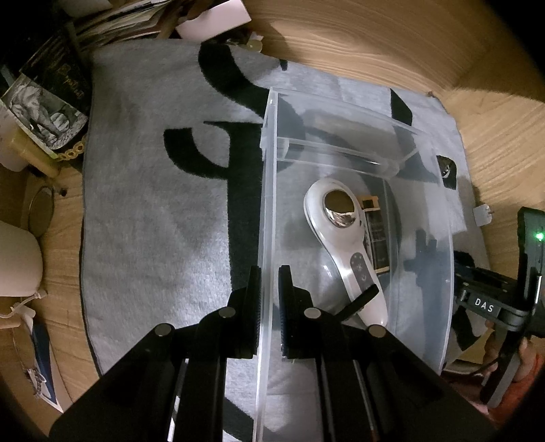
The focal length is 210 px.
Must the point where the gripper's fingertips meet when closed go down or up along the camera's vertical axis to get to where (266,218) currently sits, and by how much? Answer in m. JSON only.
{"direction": "up", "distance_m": 0.036}

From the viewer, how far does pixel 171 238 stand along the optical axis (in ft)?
0.539

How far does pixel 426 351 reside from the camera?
0.405 feet

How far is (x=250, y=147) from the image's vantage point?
19.7 cm

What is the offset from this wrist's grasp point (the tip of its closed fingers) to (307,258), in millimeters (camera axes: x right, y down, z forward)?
(31, 0, 50)

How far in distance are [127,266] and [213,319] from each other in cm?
13.1

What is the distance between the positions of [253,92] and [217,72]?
0.050 meters

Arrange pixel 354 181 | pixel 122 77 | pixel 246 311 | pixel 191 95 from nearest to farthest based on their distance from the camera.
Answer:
1. pixel 246 311
2. pixel 122 77
3. pixel 191 95
4. pixel 354 181

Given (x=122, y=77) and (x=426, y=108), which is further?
(x=426, y=108)

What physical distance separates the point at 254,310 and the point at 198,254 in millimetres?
99

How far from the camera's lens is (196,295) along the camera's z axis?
0.516 feet

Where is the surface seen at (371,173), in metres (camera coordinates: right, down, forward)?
(0.112, -0.052, 0.215)

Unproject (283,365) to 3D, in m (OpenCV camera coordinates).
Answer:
(0.010, 0.131, 0.155)

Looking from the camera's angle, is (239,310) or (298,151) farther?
(298,151)

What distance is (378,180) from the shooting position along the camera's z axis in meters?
0.216

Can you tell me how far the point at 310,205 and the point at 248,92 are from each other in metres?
0.149

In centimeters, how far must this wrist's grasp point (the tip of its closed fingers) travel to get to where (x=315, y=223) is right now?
5.2

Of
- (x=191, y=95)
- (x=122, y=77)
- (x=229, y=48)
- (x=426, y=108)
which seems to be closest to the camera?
(x=122, y=77)

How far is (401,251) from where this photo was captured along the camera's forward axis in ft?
0.629

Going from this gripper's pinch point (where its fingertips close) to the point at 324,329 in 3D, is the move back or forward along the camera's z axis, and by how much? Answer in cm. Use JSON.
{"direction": "back", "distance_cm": 6.1}

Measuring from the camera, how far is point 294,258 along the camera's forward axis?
0.586ft

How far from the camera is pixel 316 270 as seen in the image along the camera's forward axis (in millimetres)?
179

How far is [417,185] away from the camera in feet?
0.555

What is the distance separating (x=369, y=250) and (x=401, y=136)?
112 mm

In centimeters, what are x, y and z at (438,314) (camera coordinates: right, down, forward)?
(14.3, 8.2, 12.4)

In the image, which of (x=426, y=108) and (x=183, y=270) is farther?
(x=426, y=108)

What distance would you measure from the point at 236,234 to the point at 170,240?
5.8cm
